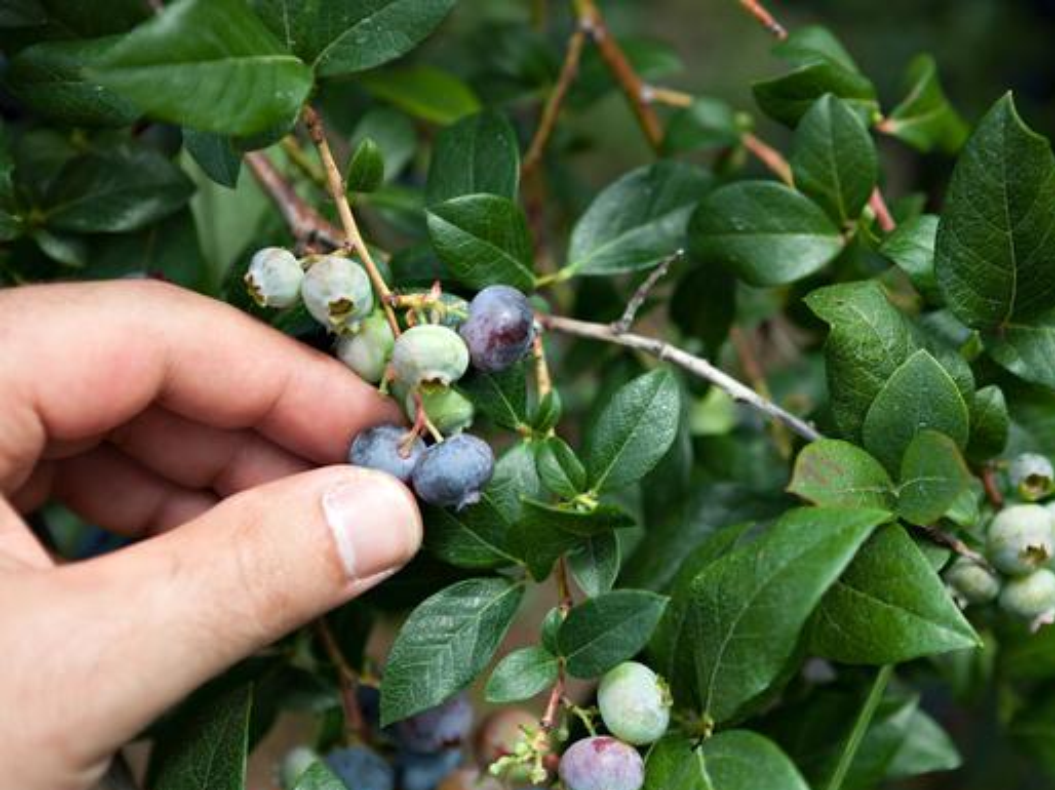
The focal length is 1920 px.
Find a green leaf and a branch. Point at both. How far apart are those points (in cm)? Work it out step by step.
Green leaf: pixel (1008, 226), depth ≈ 31.9 cm
Branch: pixel (682, 362), depth ≈ 32.8 cm
Offset across the image ≈ 5.9 cm
Depth offset = 32.8 - 31.9 = 0.9 cm
Straight-line distance = √(offset across the image² + depth offset²) = √(5.9² + 0.9²) = 6.0 cm
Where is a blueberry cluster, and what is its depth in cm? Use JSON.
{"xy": [409, 364], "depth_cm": 30.6}
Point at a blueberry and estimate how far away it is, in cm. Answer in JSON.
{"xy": [600, 772], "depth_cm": 30.4}
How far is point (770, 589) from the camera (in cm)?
29.1
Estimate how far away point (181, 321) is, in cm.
33.4
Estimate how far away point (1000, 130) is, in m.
0.310
